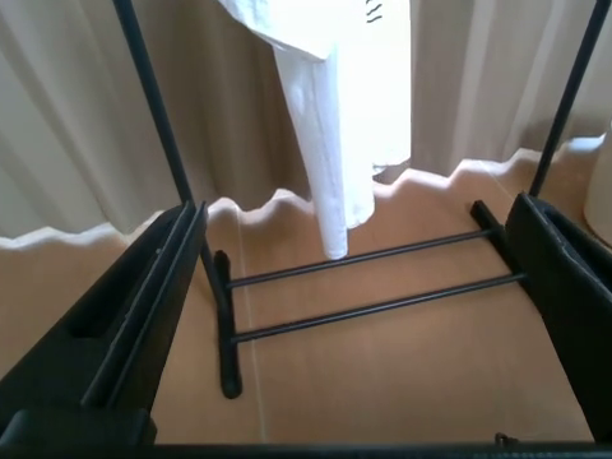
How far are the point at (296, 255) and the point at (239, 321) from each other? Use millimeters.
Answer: approx. 241 mm
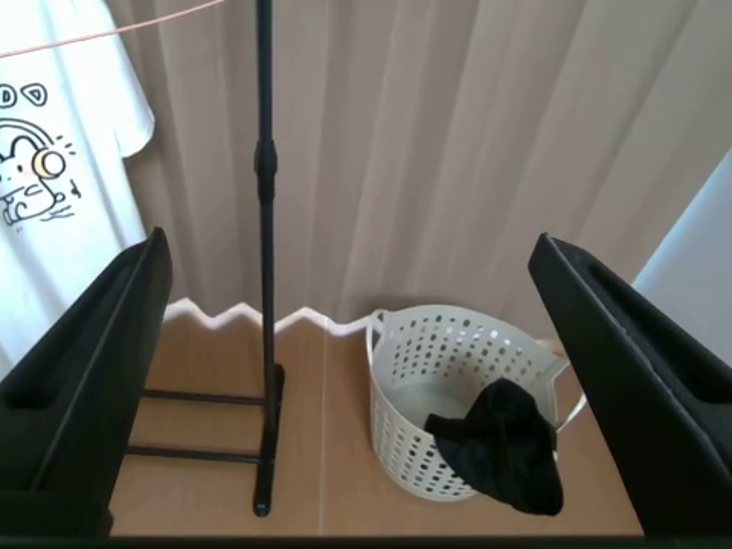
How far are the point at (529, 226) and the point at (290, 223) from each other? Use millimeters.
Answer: approx. 603 mm
